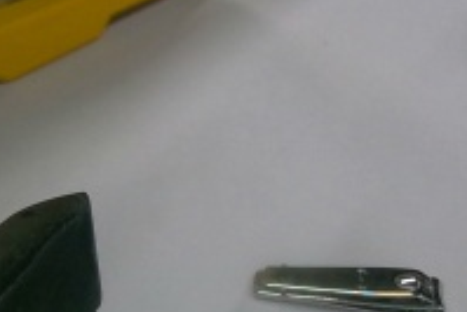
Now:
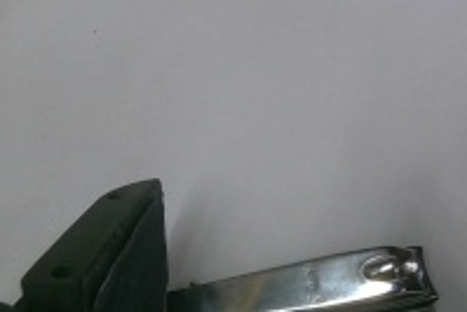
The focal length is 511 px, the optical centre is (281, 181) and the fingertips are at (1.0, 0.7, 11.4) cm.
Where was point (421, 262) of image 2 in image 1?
[435, 287]
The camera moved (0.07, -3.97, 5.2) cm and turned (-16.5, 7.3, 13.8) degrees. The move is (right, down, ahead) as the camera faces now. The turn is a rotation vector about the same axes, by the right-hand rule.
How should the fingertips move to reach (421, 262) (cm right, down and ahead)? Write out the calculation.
Same point in image 1: (435, 287)
Lens distortion: small
With the camera's turn undone = (435, 287) rotated by (16.5, -7.3, -13.8) degrees = (368, 108)
Parallax in y = 108 - 262 = -154 px
Pixels from centre = 108 - 181 = -73 px
Depth = (focal length · move down - pixels from centre · move ahead) / parallax = (511 · (-3.97) - (-73) · 5.2) / (-154) = (-2028.67 - (-379.6)) / (-154) = -1649.07 / (-154) = 10.7 cm
Right of the camera = (x - centre x) · depth / focal length = (421 - 281) · 10.7 / 511 = 2.9 cm
Down from the camera = (y - centre y) · depth / focal length = (262 - 181) · 10.7 / 511 = 1.7 cm
From the fingertips = (right, down, depth) - fingertips = (2.9, 1.7, 10.7) - (1.0, 0.7, 11.4) = (1.9, 1.0, -0.7) cm
If I closed now, would that point be between the fingertips? yes
